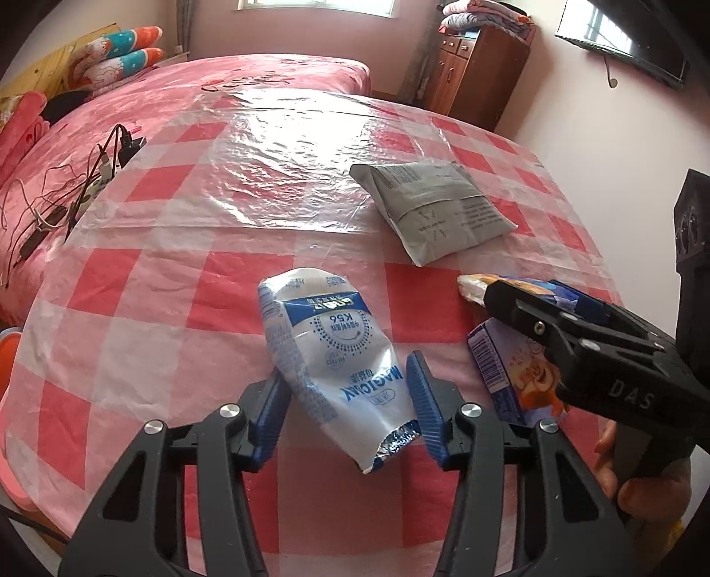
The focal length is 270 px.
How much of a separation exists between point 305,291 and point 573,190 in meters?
1.060

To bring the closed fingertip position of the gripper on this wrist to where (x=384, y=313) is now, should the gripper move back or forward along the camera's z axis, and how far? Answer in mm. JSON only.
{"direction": "forward", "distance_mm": 23}

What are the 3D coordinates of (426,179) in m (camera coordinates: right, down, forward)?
(0.057, -0.083, 0.188)

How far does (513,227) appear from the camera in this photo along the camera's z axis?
0.713 feet

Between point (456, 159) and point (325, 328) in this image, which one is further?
point (456, 159)

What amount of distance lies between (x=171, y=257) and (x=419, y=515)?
0.207m

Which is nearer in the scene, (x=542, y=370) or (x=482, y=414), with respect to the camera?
(x=482, y=414)

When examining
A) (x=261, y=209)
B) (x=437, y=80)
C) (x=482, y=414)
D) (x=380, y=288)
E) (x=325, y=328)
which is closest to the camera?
(x=482, y=414)

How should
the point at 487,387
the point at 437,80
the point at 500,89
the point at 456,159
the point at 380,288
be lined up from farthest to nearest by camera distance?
the point at 437,80, the point at 500,89, the point at 456,159, the point at 380,288, the point at 487,387

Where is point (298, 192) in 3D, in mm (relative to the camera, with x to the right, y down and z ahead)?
(-41, -77, 202)

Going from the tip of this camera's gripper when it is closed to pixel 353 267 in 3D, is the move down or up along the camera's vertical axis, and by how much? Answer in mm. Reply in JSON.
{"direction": "up", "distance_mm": 48}

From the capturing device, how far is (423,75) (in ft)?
5.698

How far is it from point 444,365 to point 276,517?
4.60 inches

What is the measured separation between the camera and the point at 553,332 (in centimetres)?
8.4

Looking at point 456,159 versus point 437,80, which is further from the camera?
point 437,80

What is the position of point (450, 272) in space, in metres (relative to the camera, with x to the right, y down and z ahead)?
(0.068, -0.012, 0.179)

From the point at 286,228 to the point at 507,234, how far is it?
19.5 cm

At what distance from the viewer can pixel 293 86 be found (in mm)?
613

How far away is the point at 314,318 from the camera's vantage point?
0.108m

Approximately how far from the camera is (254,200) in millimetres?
191

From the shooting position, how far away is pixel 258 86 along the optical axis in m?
0.612

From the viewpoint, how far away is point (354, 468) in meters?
0.105

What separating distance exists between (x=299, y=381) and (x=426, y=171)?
0.177m

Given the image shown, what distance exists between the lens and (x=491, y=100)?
110.4 centimetres

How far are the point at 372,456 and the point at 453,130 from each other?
43.7 centimetres

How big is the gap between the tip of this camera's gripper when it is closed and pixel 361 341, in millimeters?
25

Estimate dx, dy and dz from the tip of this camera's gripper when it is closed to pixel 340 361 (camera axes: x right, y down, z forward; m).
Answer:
(-0.004, -0.007, -0.027)
